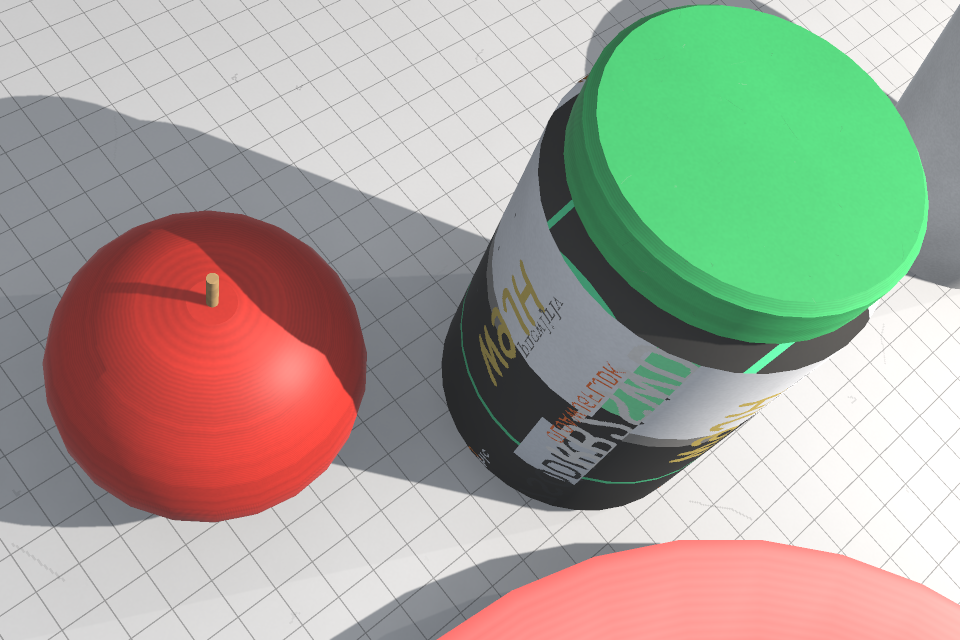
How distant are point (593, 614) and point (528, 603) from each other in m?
0.017

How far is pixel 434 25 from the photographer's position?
13.50 inches

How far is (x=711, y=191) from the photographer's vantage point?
0.603 feet

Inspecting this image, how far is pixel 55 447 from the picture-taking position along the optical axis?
0.255m

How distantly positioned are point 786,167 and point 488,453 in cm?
11.2

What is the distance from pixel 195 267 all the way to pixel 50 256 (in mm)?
84

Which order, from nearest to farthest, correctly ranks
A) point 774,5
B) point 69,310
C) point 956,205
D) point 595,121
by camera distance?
point 595,121 → point 69,310 → point 956,205 → point 774,5

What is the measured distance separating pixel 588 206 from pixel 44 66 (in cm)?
19.3

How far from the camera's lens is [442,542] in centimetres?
26.8

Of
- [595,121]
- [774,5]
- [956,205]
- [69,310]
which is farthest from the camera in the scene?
[774,5]

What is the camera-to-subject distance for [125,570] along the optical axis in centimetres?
24.7

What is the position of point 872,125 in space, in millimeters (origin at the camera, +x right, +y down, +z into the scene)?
(76, -38, 200)

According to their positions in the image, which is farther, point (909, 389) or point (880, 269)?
point (909, 389)

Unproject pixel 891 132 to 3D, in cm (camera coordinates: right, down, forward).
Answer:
(8.0, -3.6, 20.1)

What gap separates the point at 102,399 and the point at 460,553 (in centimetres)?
10.3

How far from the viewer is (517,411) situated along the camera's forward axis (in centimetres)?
24.1

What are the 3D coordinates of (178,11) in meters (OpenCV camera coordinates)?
(-0.093, -0.096, 0.321)

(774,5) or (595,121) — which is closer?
(595,121)

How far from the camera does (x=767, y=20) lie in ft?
0.676

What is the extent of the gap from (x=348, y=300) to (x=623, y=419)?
0.068 metres

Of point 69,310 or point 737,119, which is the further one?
point 69,310

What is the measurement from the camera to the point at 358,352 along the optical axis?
0.765ft

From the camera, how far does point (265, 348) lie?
211 mm
